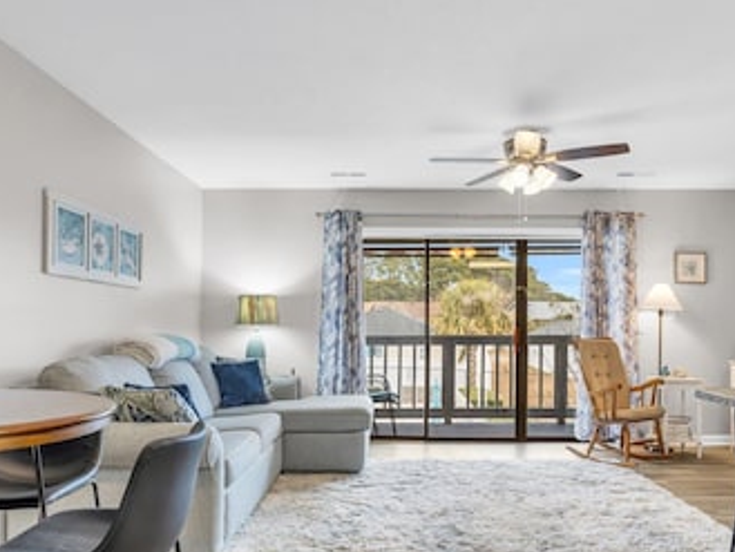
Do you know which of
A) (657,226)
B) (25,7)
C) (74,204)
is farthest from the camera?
(657,226)

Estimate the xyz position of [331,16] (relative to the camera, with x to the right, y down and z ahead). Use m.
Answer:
(-0.15, -1.09, 2.91)

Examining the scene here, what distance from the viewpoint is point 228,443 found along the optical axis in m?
3.44

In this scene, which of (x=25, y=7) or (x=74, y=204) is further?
(x=74, y=204)

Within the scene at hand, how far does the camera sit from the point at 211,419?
4.38 metres

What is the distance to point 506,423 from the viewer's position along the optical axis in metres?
6.81

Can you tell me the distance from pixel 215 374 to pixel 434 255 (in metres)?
2.54

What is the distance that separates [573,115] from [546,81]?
62 cm

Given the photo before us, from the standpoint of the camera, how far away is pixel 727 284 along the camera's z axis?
628 centimetres

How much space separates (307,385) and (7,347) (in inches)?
134

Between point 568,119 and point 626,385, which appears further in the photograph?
point 626,385

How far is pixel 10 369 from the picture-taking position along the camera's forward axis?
3185 millimetres

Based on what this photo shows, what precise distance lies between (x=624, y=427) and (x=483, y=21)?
3594 millimetres

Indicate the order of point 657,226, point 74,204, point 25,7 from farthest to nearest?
point 657,226 → point 74,204 → point 25,7

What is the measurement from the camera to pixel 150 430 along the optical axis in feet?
9.90

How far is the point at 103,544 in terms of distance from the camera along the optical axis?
135 centimetres

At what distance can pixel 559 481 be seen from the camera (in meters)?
4.45

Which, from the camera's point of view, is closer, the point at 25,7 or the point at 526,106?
the point at 25,7

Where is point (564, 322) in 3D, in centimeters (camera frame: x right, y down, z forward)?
(205, 50, 679)

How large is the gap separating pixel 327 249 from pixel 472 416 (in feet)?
7.75

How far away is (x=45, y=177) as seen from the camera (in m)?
3.60

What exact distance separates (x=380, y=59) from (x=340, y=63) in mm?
210

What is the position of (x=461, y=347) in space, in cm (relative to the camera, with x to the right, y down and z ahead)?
(98, 75, 680)
